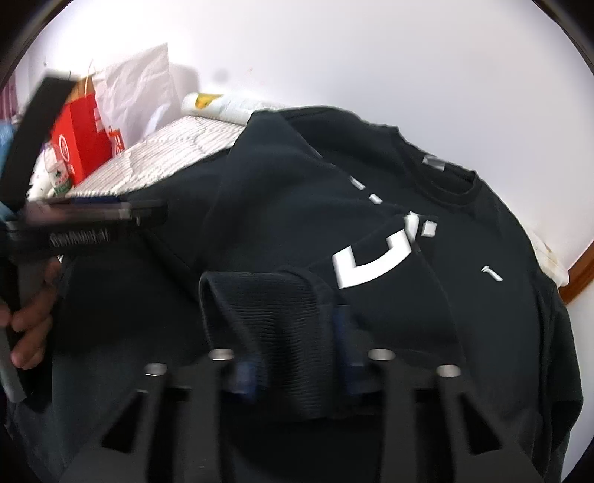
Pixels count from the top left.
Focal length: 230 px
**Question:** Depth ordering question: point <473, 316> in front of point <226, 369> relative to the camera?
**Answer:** no

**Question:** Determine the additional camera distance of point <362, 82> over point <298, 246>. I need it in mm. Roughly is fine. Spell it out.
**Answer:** eighty-two millimetres

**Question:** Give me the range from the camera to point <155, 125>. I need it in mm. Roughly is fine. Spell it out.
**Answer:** three hundred forty-one millimetres

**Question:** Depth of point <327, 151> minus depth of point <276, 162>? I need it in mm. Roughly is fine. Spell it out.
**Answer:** forty millimetres

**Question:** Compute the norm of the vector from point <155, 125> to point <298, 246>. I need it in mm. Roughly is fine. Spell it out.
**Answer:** four hundred eighteen millimetres

